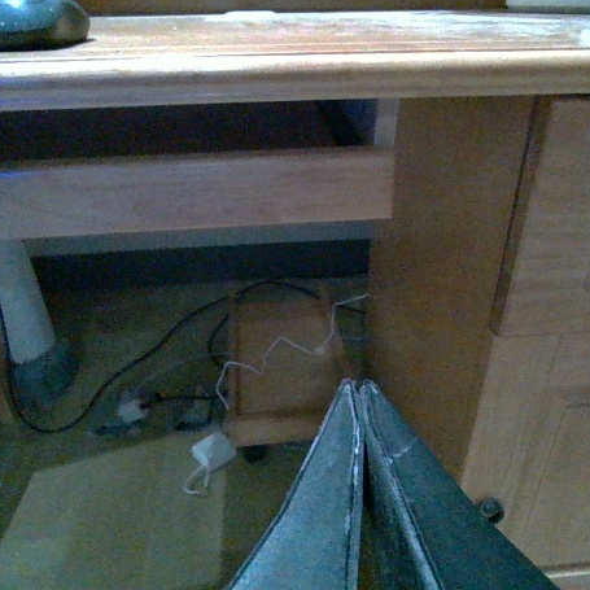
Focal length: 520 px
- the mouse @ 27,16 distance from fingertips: 0.36 meters
